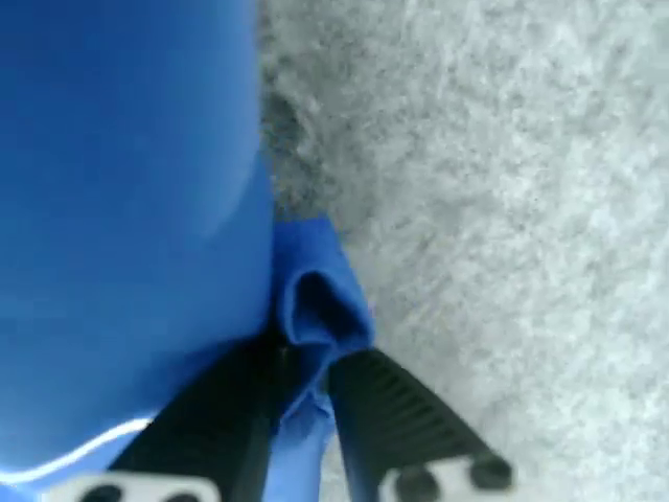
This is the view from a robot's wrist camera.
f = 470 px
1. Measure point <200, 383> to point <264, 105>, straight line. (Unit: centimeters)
around 7.2cm
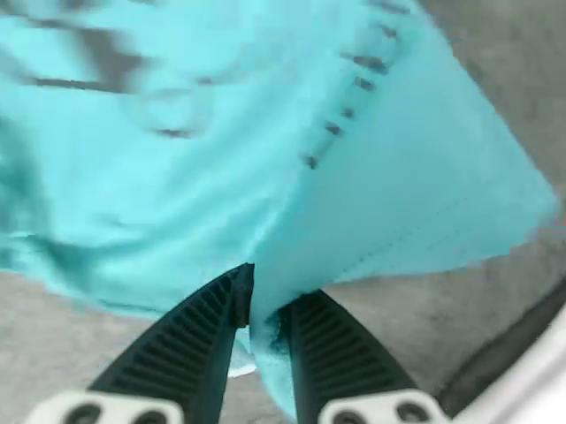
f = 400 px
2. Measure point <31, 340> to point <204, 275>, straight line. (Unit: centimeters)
around 10.8cm
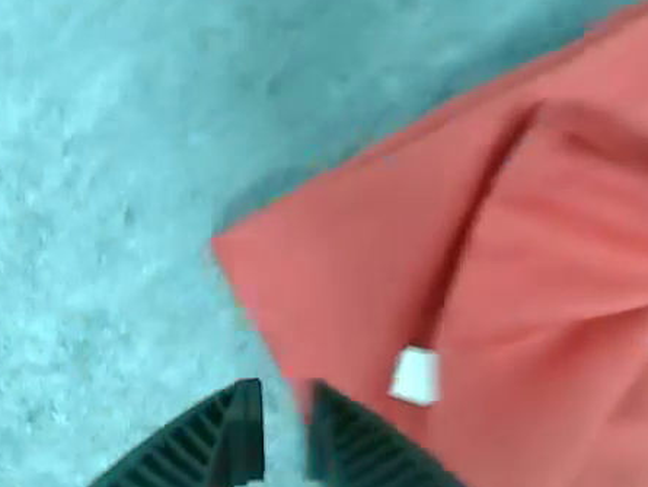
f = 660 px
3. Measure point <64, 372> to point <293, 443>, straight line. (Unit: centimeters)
around 8.2cm
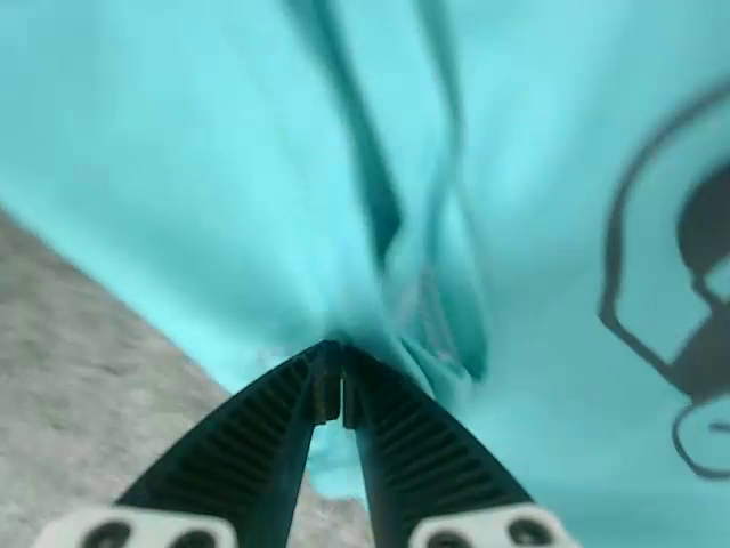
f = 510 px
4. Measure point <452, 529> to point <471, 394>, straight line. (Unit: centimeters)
around 6.8cm
